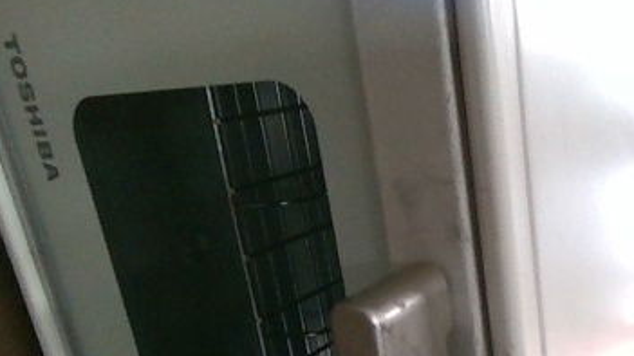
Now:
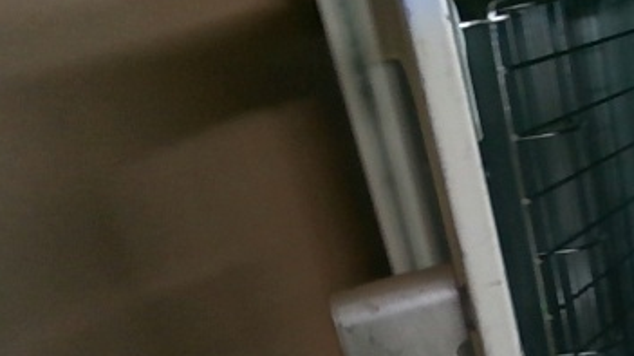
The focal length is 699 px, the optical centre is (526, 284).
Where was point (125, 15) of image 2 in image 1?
out of view
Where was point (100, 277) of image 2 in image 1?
out of view
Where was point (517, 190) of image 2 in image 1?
[237, 259]
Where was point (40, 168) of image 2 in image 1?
out of view
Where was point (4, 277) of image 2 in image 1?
out of view
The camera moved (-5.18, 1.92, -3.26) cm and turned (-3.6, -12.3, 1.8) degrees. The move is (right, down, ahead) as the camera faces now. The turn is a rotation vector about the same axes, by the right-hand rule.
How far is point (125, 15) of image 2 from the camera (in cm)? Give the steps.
Match in image 1: out of view, so can't triangulate
Depth ~ 22.9 cm
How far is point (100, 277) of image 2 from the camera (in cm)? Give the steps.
Match in image 1: out of view, so can't triangulate
Depth ~ 22.7 cm
